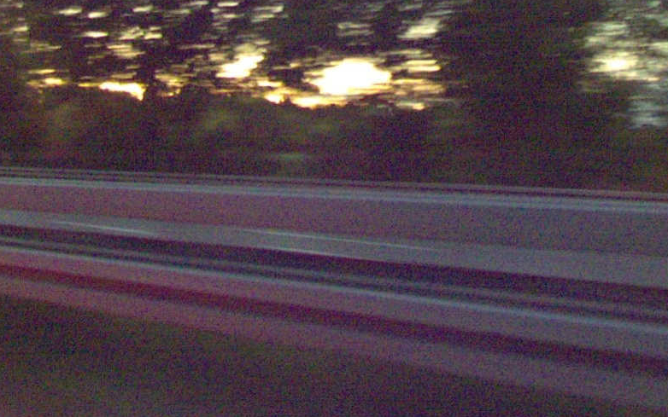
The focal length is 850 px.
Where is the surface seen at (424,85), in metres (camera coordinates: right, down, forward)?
(2.86, -3.80, 26.80)

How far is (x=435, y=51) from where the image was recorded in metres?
20.5

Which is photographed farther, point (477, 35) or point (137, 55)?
point (137, 55)

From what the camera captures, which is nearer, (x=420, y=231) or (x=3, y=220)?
(x=3, y=220)

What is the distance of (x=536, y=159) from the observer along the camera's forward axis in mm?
21110

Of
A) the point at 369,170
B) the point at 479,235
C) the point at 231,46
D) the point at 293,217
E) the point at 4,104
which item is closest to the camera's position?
the point at 479,235

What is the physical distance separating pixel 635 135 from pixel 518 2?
167 inches

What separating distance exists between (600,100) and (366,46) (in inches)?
235

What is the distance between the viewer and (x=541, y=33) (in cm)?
2122

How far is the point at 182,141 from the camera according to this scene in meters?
29.3

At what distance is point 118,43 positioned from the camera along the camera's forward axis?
30594 millimetres

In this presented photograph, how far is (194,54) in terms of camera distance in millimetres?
27921

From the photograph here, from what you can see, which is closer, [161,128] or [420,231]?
[420,231]

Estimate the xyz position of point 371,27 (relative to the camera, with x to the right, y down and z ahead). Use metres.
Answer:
(0.88, -4.23, 20.25)

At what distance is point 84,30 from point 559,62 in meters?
16.4

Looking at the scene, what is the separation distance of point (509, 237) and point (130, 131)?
19.4 metres

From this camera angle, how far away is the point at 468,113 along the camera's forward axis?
27.4 metres

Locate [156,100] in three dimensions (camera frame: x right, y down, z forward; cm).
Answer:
(-608, -360, 2869)

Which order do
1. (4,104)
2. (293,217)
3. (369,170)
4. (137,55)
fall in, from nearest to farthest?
(293,217) → (369,170) → (137,55) → (4,104)

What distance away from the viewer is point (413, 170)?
23.0 meters

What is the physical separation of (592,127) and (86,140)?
20754mm

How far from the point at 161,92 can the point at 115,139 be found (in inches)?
139

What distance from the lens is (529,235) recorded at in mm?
15685
